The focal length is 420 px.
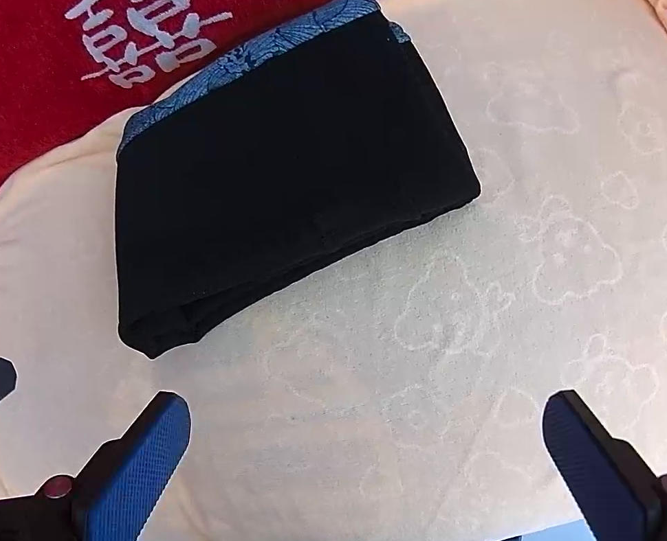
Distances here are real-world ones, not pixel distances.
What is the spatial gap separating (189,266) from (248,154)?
0.092 metres

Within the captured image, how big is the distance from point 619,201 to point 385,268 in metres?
0.191

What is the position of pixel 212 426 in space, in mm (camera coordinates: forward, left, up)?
(344, 108, -136)

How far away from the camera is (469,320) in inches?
11.36

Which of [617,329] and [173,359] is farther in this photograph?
[173,359]

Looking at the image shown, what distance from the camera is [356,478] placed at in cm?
30.3

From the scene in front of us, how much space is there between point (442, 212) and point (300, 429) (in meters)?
0.200

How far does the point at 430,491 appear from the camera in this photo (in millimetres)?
287

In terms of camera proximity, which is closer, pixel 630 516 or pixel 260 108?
pixel 630 516

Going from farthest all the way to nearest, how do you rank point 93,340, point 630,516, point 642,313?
point 93,340, point 642,313, point 630,516

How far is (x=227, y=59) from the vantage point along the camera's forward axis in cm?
31.5

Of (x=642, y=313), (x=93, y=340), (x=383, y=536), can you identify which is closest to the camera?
(x=642, y=313)

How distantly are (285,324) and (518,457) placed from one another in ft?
0.678

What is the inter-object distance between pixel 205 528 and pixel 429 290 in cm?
32.3

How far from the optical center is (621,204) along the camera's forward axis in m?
0.266

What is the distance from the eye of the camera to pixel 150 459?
0.295ft

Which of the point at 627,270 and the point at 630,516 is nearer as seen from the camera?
the point at 630,516

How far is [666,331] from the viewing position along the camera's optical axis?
0.244 m

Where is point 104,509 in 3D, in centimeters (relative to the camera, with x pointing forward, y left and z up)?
(6.8, 4.8, -4.9)

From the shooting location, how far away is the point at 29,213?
1.513 feet

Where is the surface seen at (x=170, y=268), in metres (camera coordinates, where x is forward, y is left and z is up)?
(0.303, 0.123, 0.002)

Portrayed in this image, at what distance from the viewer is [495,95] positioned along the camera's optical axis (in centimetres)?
30.8

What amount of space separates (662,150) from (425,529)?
0.372 metres
